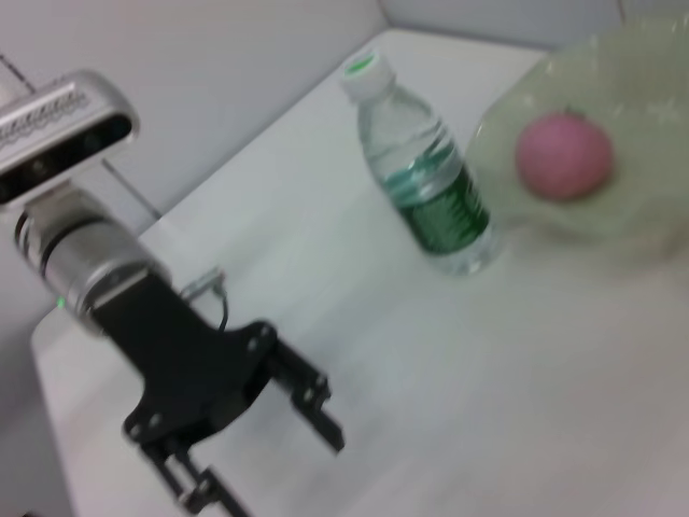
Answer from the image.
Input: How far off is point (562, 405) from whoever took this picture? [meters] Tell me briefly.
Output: The camera is 0.379 meters from point (562, 405).
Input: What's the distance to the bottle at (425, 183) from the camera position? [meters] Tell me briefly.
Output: 0.428 meters, roughly.
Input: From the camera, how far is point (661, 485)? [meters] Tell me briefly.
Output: About 0.324 meters from the camera.
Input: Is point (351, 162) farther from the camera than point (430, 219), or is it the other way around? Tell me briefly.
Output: Point (351, 162) is the farther one.
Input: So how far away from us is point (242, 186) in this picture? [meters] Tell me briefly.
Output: The depth is 0.762 meters.
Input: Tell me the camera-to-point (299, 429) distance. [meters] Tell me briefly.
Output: Estimated at 0.467 meters.
